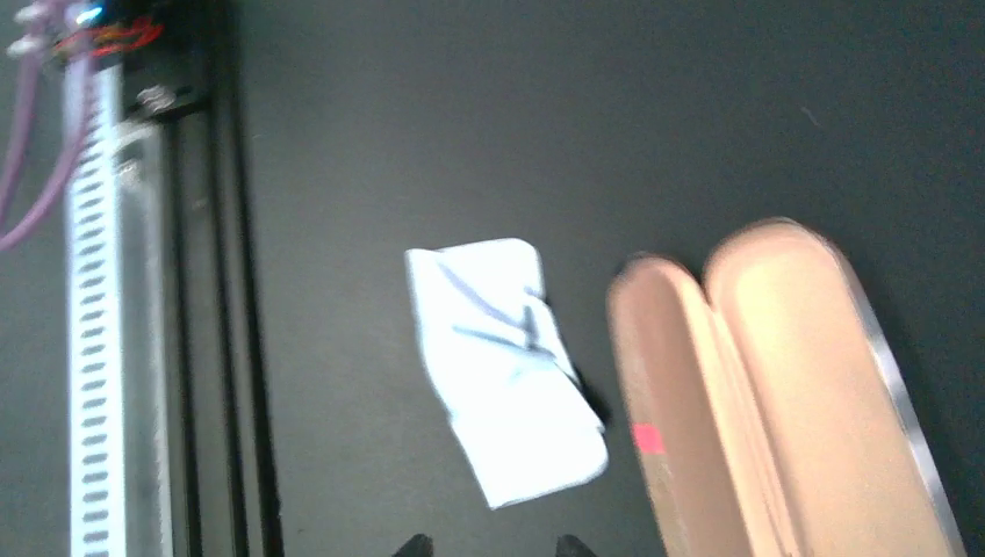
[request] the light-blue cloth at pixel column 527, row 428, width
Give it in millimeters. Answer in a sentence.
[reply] The width across the light-blue cloth at pixel column 527, row 428 works out to 65 millimeters.
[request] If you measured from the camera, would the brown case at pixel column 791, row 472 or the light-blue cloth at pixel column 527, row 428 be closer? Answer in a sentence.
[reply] The nearer to the camera, of the brown case at pixel column 791, row 472 and the light-blue cloth at pixel column 527, row 428, is the brown case.
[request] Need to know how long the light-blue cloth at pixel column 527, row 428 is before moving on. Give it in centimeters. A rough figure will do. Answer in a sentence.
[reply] The true length of the light-blue cloth at pixel column 527, row 428, not its pixel size, is 13 centimeters.
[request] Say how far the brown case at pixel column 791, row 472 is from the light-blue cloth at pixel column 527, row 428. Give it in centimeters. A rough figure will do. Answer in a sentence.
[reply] The brown case at pixel column 791, row 472 and the light-blue cloth at pixel column 527, row 428 sit about 11 centimeters from each other.
